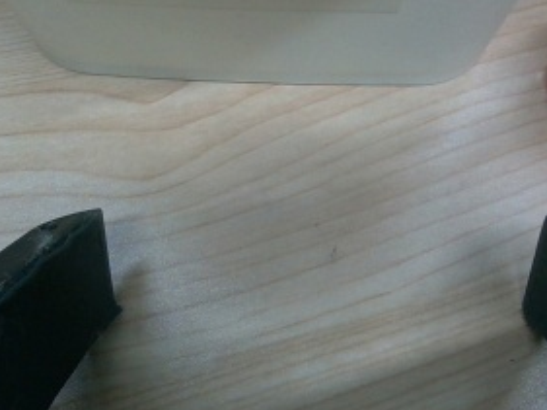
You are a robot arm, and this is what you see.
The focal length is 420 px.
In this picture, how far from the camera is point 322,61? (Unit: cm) About 11 cm.
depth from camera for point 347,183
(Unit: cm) About 11 cm.
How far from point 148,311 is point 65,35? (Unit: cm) About 7 cm.
